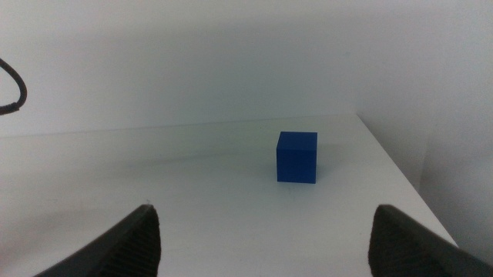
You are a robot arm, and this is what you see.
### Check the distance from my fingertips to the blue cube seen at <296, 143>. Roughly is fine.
0.34 m

